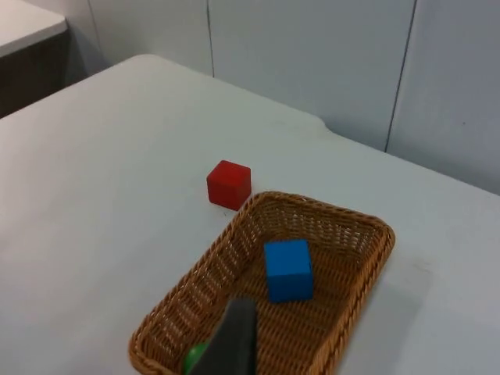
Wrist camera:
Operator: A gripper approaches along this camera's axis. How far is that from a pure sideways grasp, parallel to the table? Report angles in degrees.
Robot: 40 degrees
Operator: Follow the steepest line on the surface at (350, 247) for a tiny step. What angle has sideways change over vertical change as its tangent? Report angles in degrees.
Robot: 28 degrees
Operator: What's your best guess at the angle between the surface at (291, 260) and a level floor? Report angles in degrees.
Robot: 2 degrees
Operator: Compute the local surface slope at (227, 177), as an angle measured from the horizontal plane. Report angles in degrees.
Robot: 1 degree
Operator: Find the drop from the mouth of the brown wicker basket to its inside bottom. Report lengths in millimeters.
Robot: 52 millimeters
